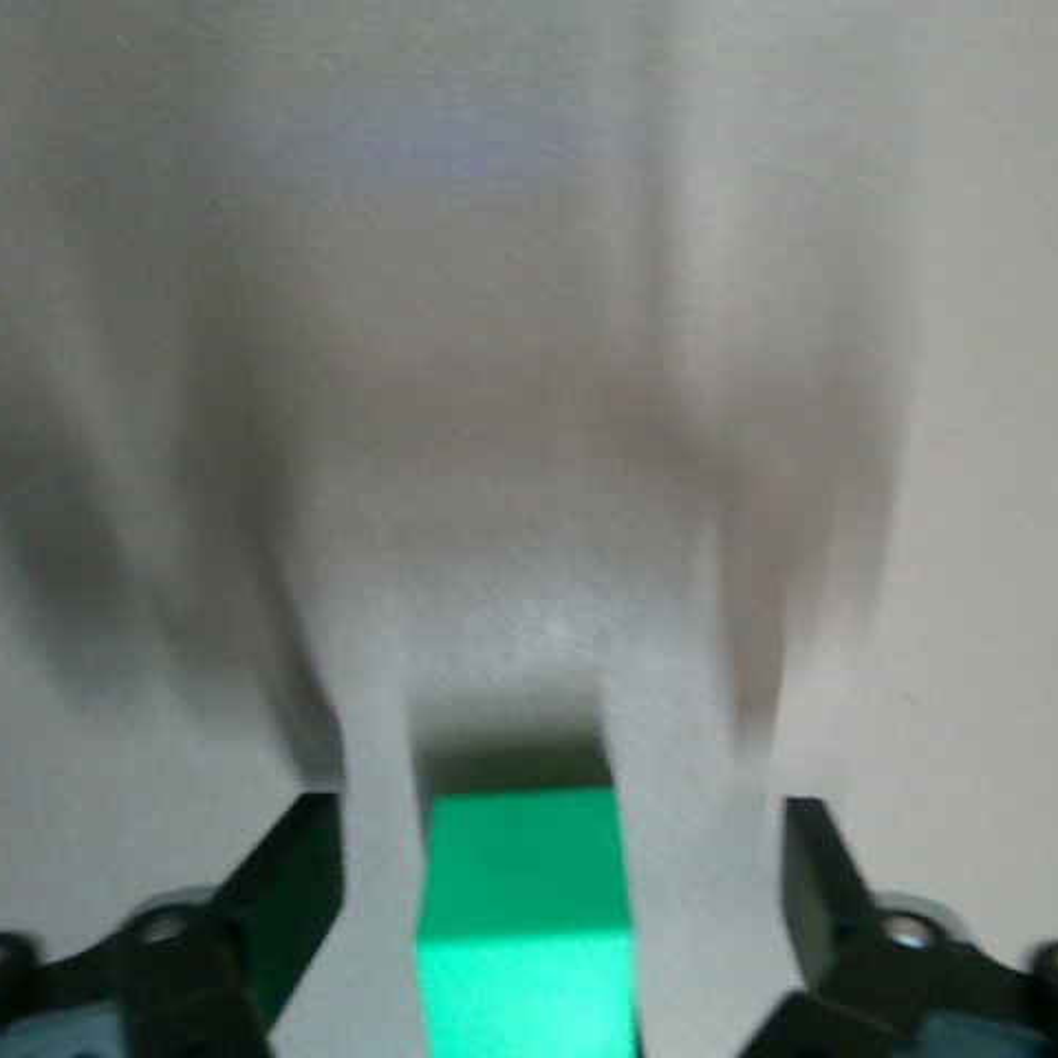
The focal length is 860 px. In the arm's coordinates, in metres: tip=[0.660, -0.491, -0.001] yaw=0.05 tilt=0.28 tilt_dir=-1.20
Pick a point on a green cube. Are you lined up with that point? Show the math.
Green cube: at (527, 929)
Going straight down, the gripper lands at: (563, 861)
Offset right in the picture: about -0.006 m
Offset up in the picture: about 0.015 m (measured parallel to the ground, though from here the point appears below the landing spot)
Picture right, in the arm's axes = (cos(yaw), sin(yaw)) = (cos(0.05), sin(0.05)) = (0.999, 0.050)
Picture up, in the arm's axes = (-sin(yaw), cos(yaw)) = (-0.050, 0.999)
Move = offset right * picture right + offset up * picture up = -0.006 * (0.999, 0.050) + 0.015 * (-0.050, 0.999) = (-0.007, 0.015) m
Goal = tip + move = (0.660, -0.491) + (-0.007, 0.015) = (0.653, -0.476) m
Length of the move = sqrt((-0.007)^2 + 0.015^2) = 0.017 m
Lined up (within 0.02 m)? 0.017 < 0.02, so yes
